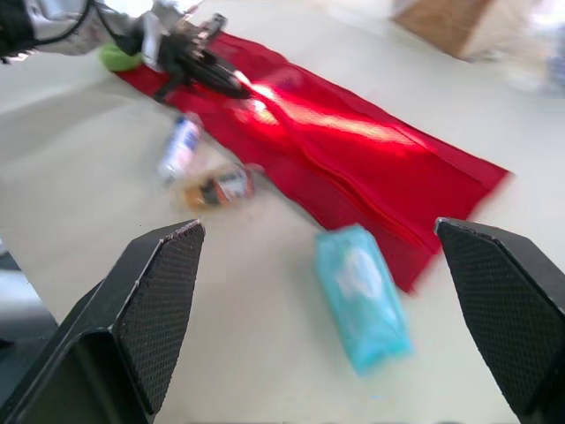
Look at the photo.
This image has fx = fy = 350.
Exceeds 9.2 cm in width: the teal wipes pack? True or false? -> False
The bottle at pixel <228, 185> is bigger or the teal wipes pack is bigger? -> That's the teal wipes pack.
